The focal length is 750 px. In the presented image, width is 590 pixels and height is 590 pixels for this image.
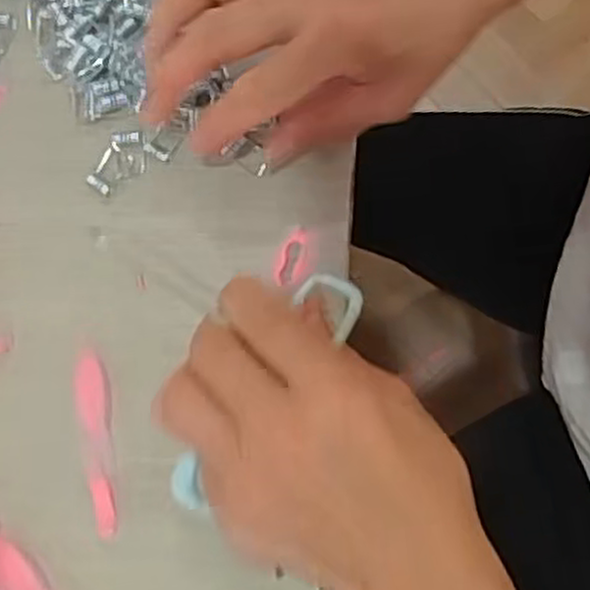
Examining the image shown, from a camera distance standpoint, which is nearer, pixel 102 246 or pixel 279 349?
pixel 279 349

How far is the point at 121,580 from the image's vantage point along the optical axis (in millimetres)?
351

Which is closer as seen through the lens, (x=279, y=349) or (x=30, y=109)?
(x=279, y=349)

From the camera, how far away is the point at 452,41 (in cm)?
30.4

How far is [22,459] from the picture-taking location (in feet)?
1.196

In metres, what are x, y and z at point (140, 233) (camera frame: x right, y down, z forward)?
(-0.072, -0.031, 0.371)

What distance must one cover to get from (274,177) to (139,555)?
176 millimetres

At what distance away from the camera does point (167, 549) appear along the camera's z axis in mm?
352

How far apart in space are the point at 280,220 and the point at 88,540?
161 millimetres

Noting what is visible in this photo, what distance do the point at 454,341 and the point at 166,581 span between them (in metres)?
0.722

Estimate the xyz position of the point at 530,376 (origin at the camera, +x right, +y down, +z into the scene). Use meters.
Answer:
(0.197, 0.067, 0.617)

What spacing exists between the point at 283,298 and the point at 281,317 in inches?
0.49

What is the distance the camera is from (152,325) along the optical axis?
0.364m

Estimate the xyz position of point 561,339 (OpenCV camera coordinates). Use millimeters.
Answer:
(177, 29, 486)

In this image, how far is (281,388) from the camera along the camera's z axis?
0.875 ft

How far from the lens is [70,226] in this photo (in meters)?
0.378

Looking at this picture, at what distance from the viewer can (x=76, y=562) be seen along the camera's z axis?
1.161ft

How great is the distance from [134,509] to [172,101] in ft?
0.583

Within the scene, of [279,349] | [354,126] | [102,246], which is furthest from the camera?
[102,246]

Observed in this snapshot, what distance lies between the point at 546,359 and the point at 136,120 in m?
0.303

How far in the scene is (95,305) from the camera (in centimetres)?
37.1

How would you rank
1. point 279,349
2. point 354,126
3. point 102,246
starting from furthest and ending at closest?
point 102,246 > point 354,126 > point 279,349
